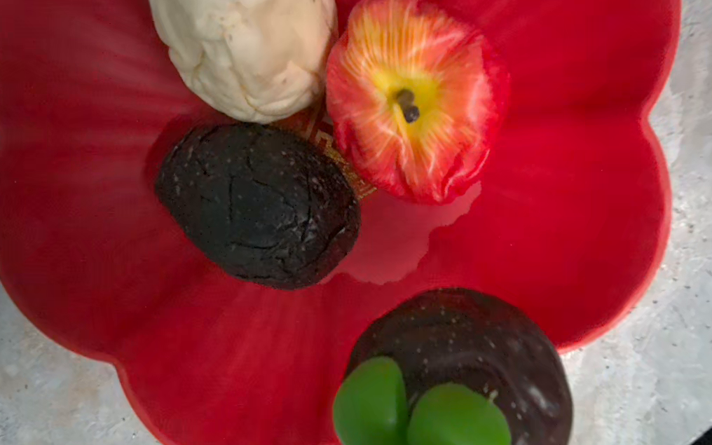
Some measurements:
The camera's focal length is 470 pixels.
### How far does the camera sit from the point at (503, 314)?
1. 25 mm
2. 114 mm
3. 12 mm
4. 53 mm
2.

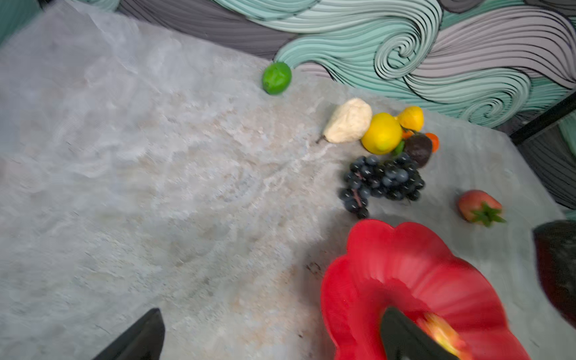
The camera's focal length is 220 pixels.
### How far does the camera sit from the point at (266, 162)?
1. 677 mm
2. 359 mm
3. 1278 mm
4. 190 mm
2.

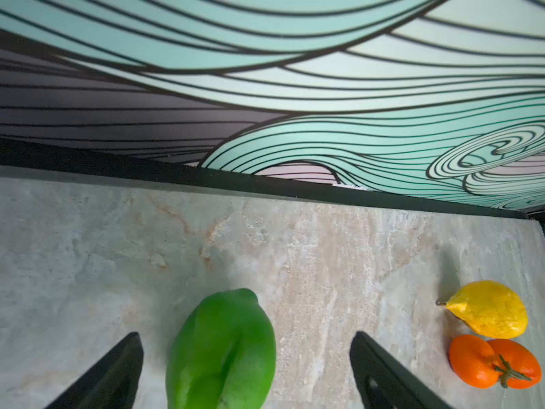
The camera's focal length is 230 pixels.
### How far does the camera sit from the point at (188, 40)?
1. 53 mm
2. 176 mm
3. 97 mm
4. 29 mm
3.

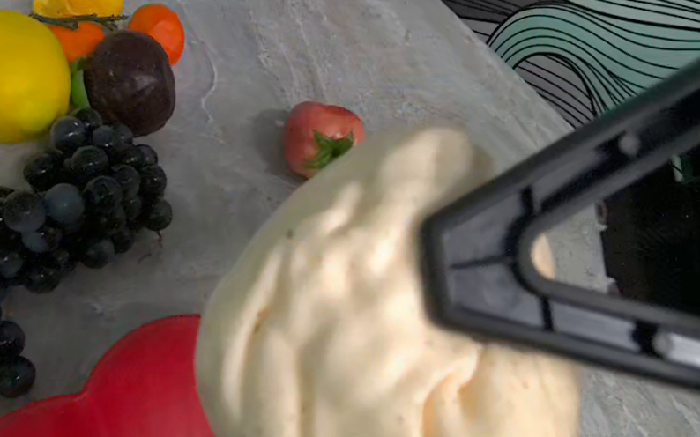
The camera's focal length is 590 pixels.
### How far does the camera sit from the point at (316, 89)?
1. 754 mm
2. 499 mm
2.

